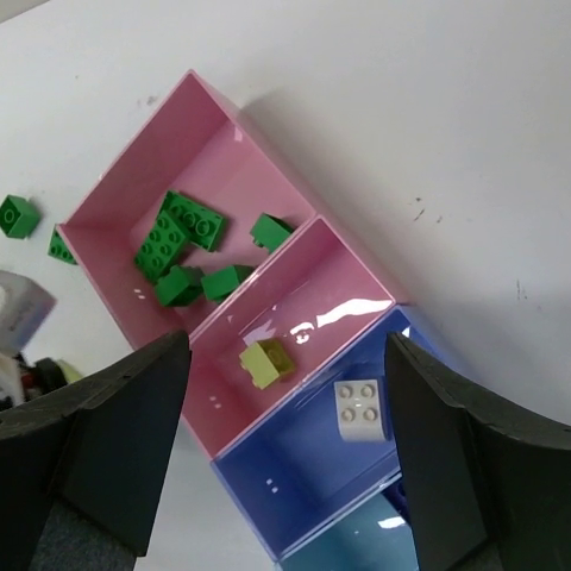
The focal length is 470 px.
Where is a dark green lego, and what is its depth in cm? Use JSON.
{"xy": [16, 217], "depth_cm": 46.7}
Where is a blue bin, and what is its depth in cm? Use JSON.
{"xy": [290, 475], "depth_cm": 35.9}
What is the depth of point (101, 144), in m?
0.45
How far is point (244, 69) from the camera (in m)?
0.40
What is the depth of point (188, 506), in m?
0.40
